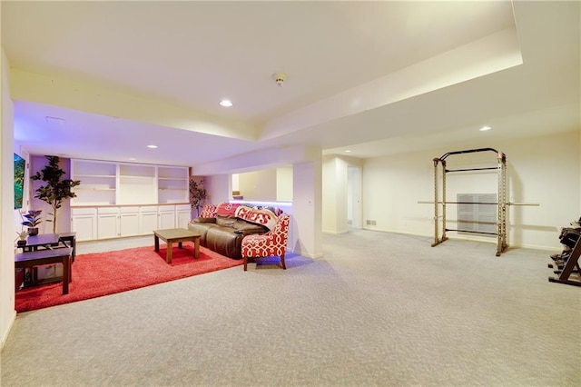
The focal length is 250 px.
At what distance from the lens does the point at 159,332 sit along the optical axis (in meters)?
2.20

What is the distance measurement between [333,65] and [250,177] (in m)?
6.43

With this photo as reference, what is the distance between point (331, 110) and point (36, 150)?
20.3 feet

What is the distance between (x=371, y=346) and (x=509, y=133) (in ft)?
17.0

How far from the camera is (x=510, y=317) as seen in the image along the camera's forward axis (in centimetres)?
241

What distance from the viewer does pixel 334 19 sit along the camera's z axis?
1675mm

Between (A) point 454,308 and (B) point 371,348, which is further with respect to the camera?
(A) point 454,308

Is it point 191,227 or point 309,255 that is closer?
point 309,255

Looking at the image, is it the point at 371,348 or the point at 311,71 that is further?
the point at 311,71

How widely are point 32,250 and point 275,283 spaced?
11.5ft

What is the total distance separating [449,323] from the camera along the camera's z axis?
7.55ft

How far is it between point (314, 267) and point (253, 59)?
10.1 ft

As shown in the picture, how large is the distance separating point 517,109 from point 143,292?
4.72 m

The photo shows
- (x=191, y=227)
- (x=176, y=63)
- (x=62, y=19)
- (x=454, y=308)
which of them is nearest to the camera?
(x=62, y=19)

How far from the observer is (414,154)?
7.07m

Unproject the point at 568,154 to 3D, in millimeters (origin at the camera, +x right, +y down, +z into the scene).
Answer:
(5399, -749, 4895)

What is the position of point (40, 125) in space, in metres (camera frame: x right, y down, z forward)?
(-3.23, -0.87, 3.26)

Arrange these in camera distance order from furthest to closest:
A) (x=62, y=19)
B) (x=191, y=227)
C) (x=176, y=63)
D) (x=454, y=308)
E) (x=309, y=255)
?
(x=191, y=227) → (x=309, y=255) → (x=454, y=308) → (x=176, y=63) → (x=62, y=19)

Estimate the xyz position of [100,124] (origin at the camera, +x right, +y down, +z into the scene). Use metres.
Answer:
(-2.38, -0.87, 3.15)

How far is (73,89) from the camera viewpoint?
2.59 meters

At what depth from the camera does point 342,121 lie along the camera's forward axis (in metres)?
3.04

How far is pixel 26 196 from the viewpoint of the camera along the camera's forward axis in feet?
17.3

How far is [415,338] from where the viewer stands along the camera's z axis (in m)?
2.08
